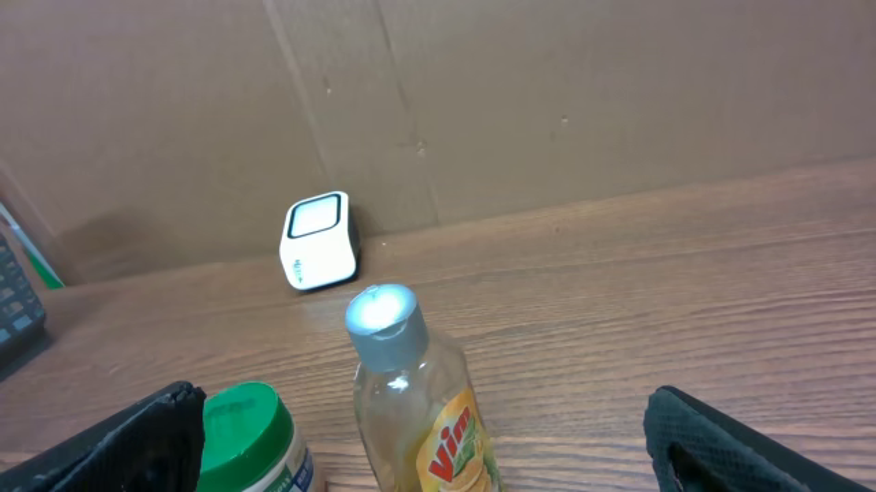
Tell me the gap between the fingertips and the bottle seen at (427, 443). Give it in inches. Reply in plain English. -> The bottle seen at (427, 443) lies roughly 4.2 in from the fingertips.
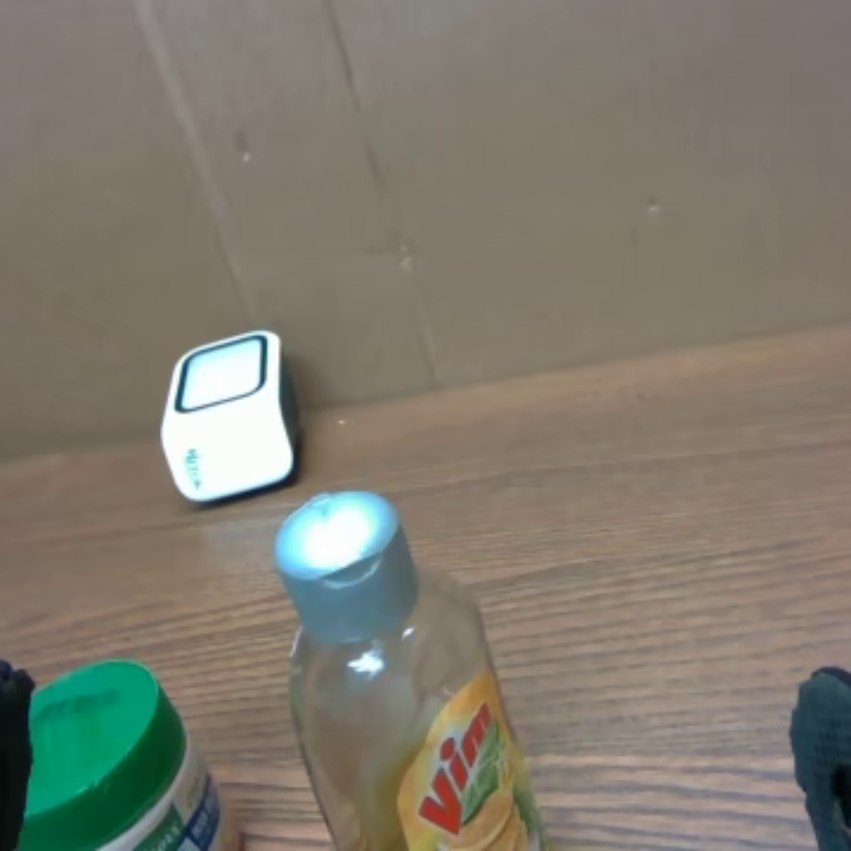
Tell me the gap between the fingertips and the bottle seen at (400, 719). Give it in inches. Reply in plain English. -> The bottle seen at (400, 719) lies roughly 3.9 in from the fingertips.
